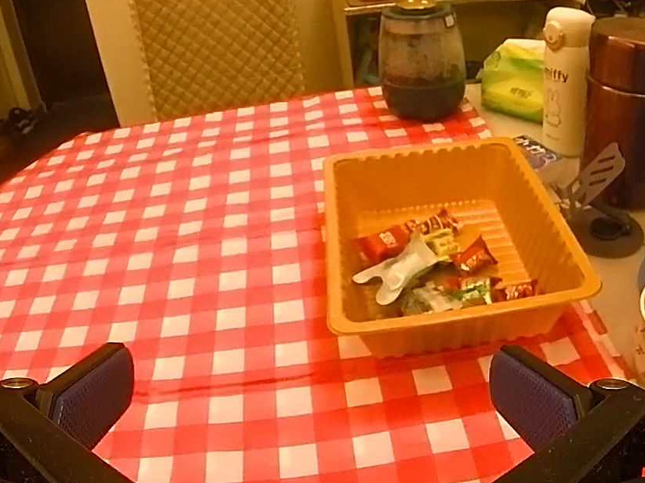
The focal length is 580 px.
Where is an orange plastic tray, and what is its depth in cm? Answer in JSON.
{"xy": [489, 187], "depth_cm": 63.4}
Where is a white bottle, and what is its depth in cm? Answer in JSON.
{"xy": [566, 60], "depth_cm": 63.3}
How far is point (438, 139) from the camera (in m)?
0.776
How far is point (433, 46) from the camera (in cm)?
76.8
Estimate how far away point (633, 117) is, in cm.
53.5
